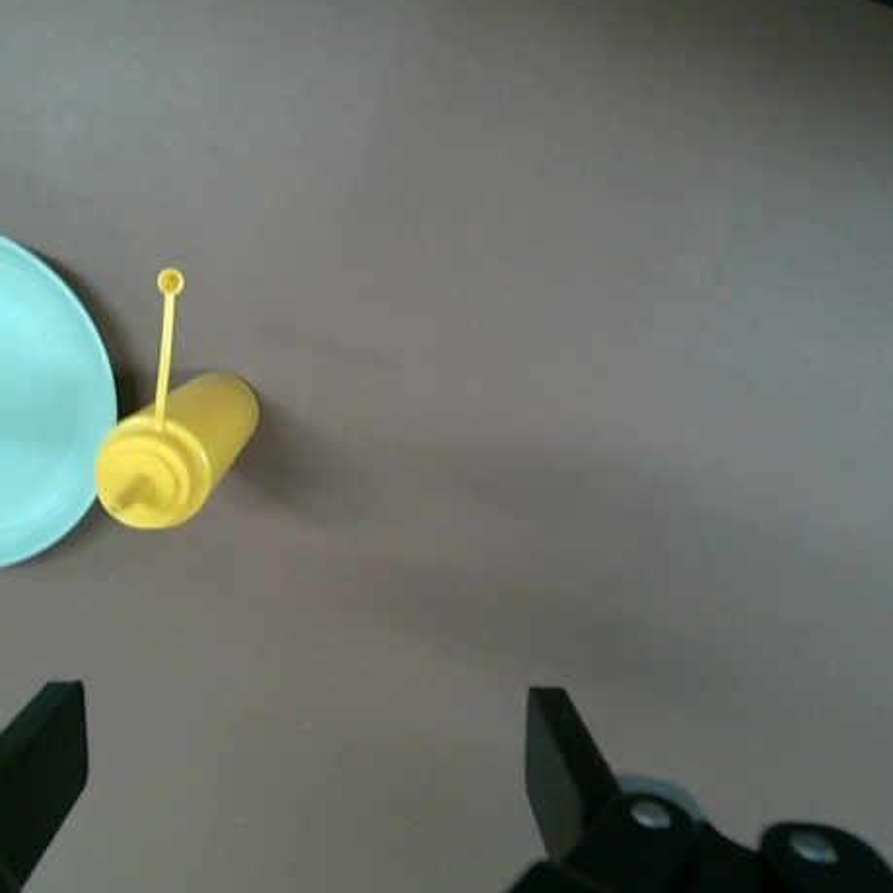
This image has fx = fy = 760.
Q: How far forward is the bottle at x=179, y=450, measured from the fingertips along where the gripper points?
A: ~14.0 centimetres.
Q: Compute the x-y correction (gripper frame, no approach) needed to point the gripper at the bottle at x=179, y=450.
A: Left by 6.0 centimetres, up by 3.6 centimetres.
